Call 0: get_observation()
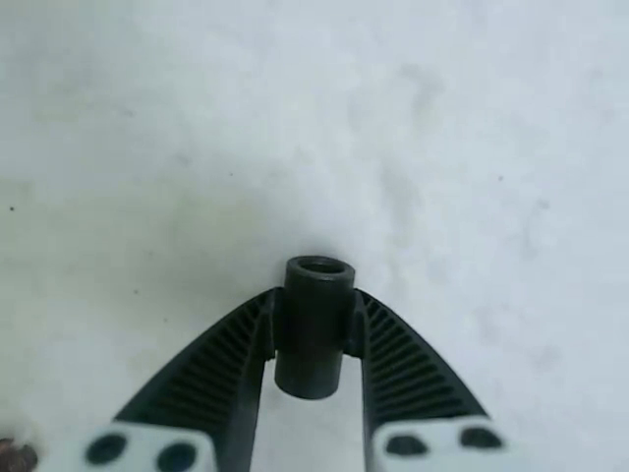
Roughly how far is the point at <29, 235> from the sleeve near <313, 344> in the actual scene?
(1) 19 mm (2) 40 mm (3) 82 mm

3

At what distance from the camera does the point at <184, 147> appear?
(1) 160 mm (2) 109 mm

2

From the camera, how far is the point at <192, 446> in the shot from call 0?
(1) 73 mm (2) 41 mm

1

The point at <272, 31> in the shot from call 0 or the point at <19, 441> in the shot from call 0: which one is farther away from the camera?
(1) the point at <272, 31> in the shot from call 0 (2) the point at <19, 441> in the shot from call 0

2

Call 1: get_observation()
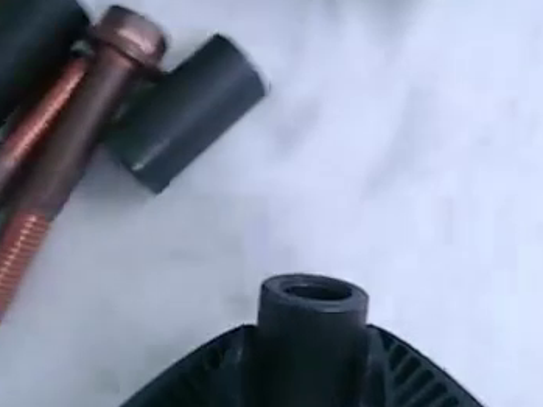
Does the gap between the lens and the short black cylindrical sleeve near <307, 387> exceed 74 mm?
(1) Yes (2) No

1

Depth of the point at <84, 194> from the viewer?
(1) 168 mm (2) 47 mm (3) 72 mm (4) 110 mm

1

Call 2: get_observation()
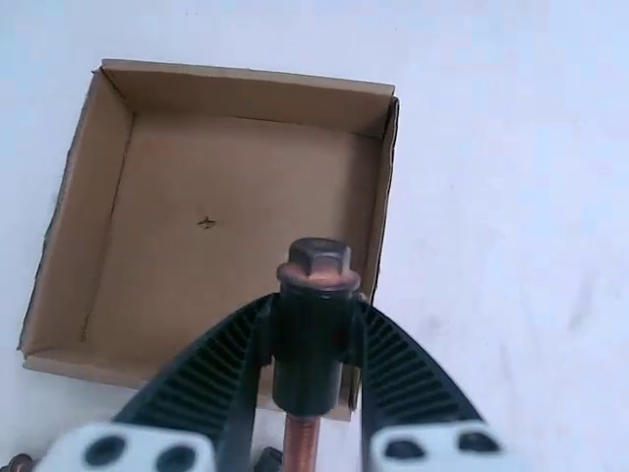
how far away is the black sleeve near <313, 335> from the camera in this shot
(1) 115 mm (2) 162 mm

1

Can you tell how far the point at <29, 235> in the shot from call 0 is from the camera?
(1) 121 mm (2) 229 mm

1

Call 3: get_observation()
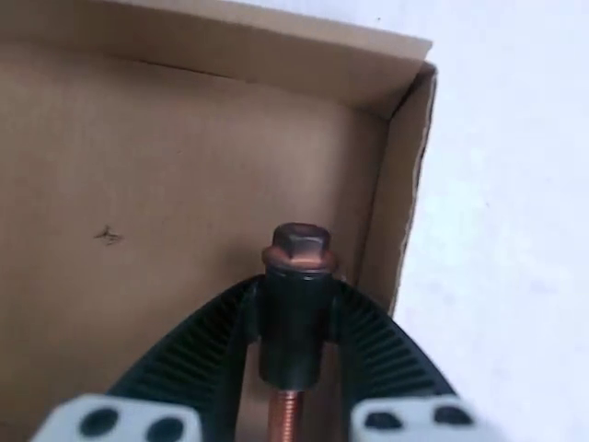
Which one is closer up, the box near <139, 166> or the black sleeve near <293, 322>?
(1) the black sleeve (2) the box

1

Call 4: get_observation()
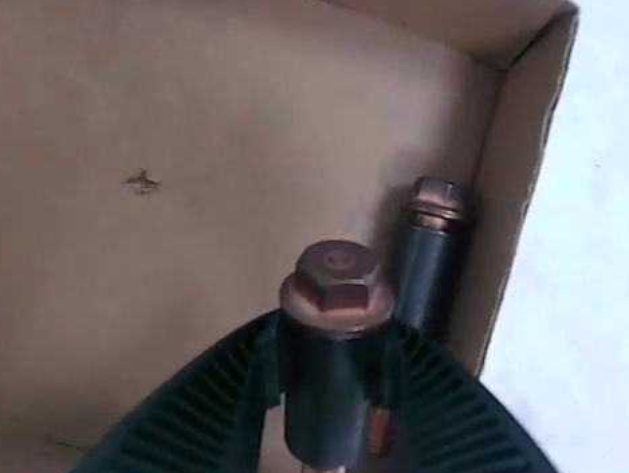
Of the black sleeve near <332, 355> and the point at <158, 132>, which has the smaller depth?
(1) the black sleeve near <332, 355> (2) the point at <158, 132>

1

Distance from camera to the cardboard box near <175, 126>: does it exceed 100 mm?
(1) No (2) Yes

2

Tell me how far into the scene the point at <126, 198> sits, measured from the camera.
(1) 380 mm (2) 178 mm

2

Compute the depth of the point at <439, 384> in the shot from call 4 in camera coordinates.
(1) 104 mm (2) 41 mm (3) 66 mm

1

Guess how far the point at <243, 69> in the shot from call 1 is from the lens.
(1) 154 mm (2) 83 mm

1

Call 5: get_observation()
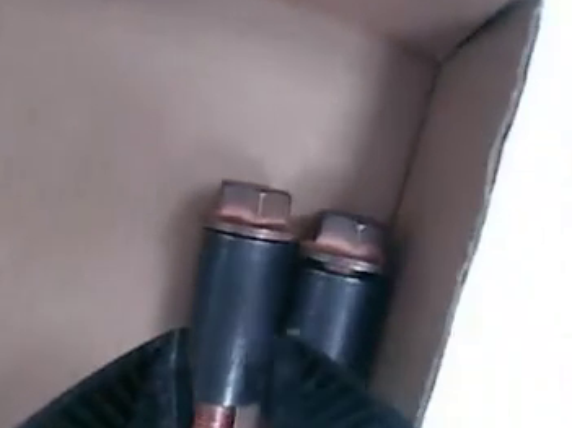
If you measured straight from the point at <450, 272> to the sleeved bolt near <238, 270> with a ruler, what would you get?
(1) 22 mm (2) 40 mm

2

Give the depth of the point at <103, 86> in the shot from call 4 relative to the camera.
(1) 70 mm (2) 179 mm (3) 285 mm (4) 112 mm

2

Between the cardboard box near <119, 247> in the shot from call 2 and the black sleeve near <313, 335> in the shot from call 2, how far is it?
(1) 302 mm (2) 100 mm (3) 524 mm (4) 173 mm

4

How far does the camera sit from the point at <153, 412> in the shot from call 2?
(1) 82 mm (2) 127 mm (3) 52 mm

1

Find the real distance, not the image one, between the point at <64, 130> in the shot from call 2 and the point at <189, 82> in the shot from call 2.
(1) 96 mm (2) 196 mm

1

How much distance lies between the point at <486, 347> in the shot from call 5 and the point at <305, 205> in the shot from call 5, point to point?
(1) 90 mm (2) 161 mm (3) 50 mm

3

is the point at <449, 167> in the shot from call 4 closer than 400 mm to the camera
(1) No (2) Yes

2

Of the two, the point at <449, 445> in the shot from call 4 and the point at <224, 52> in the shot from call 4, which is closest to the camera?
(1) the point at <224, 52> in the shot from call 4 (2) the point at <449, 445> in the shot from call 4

2

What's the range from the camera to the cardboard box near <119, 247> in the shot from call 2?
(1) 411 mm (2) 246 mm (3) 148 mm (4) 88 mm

2

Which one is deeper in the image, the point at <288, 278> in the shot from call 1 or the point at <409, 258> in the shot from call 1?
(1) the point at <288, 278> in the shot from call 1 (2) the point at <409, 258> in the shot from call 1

2

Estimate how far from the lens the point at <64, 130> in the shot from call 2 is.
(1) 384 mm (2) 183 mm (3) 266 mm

3

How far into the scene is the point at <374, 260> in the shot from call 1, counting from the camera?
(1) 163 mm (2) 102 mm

1

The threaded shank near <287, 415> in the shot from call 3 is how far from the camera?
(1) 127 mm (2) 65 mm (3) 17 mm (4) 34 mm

1

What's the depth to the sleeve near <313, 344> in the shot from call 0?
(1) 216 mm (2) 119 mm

2

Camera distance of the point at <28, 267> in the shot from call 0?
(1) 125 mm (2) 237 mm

1

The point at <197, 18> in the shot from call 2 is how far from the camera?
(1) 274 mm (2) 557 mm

1

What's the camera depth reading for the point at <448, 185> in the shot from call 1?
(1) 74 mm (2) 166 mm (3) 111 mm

2

